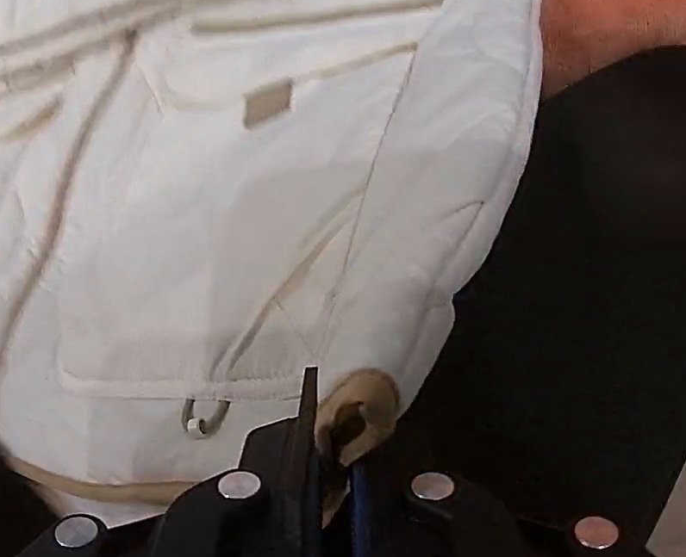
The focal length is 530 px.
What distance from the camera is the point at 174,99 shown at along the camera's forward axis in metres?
0.229

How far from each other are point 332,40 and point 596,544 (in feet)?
0.651

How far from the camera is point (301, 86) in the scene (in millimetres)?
203

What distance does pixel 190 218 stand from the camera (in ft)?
0.682

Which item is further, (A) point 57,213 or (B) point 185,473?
(A) point 57,213

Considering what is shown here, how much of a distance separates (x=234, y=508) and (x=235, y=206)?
5.60 inches

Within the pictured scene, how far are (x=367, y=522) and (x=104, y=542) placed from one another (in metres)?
0.041

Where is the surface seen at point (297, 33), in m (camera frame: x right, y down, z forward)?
(-0.019, -0.105, 0.210)

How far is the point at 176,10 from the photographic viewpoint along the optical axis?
0.241 meters

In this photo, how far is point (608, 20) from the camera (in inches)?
8.62

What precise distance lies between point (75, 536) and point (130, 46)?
26.3 cm

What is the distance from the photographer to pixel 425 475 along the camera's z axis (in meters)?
0.084

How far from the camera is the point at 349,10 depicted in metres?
0.203

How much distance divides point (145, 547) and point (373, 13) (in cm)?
20.3

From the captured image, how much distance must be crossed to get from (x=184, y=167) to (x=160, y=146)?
23 mm

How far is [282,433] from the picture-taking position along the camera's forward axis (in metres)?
0.098

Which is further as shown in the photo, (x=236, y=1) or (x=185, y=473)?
(x=236, y=1)

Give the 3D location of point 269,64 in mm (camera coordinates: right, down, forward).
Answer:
(-31, -91, 212)

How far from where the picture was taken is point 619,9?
0.217 m

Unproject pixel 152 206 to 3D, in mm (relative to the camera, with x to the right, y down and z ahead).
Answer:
(-82, -30, 217)
